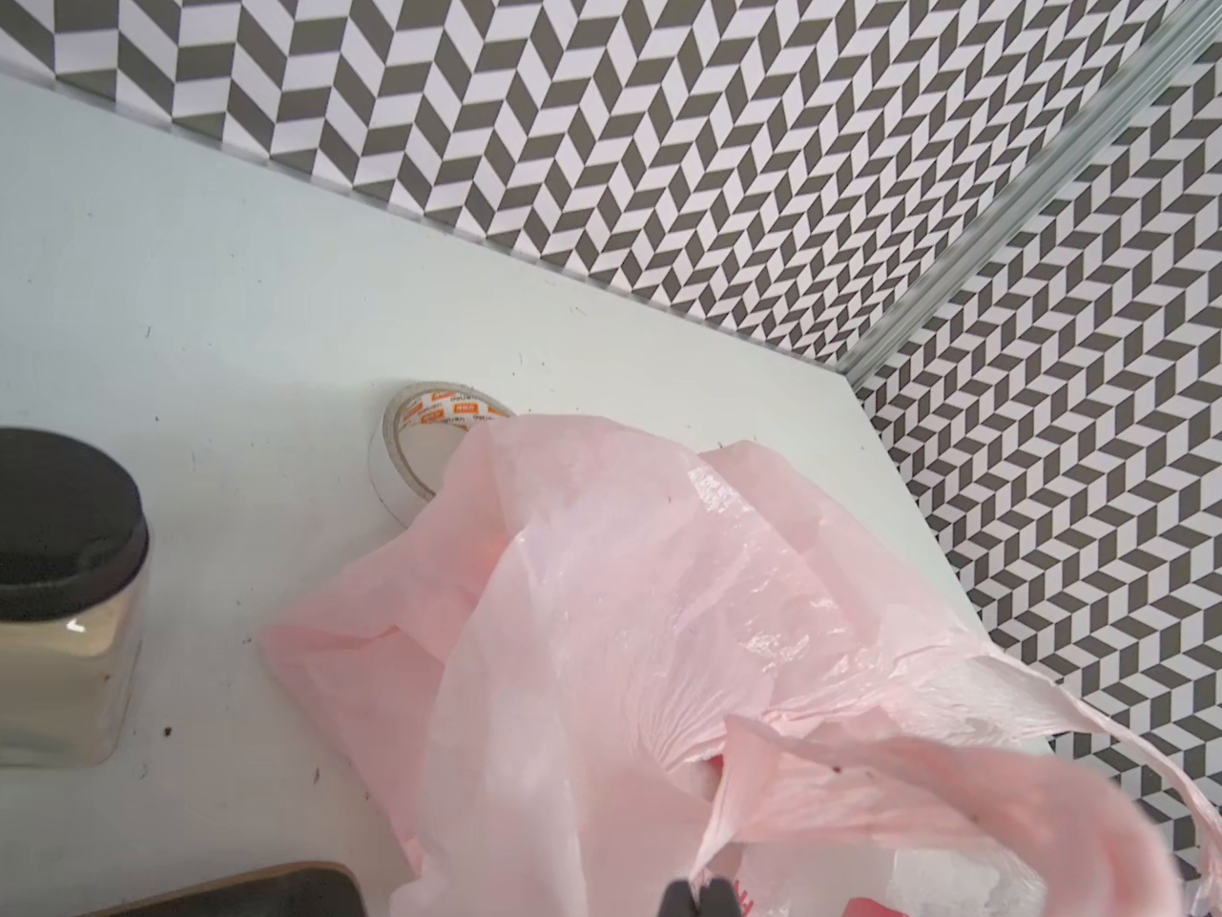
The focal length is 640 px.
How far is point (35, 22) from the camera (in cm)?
32.6
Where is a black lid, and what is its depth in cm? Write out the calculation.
Pixel: (11, 509)
Opposite edges: (15, 428), (15, 620)
Size in pixels = 620 - 428 = 192 px
Actual size: about 4.3 cm
Depth = focal length * actual size / size in pixels = 640 * 4.3 / 192 = 14.3 cm
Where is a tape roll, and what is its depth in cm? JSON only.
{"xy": [437, 402], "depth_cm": 35.6}
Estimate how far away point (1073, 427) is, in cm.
67.0
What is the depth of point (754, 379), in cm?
64.8
